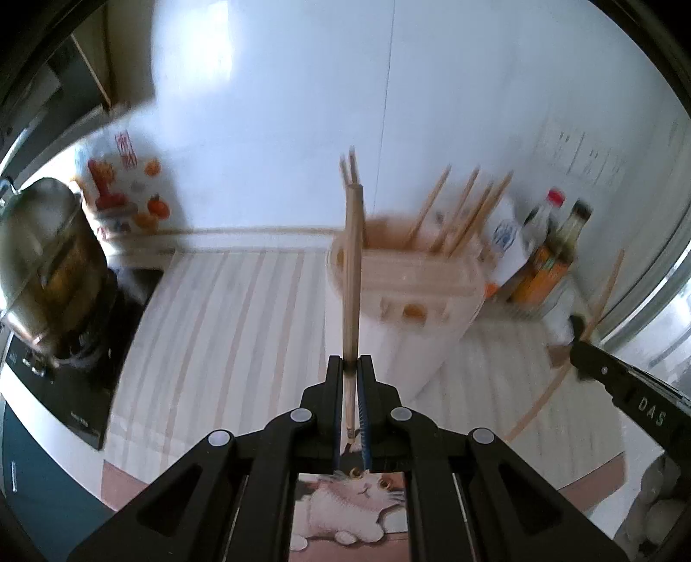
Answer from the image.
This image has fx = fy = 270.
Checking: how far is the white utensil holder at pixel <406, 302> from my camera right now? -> roughly 20.6 cm
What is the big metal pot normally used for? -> Cooking
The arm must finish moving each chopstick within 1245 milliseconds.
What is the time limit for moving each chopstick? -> 1245 milliseconds
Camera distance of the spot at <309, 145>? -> roughly 35.6 cm
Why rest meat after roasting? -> To keep it juicy
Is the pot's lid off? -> No, the lid is on the pot.
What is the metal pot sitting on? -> The black stove
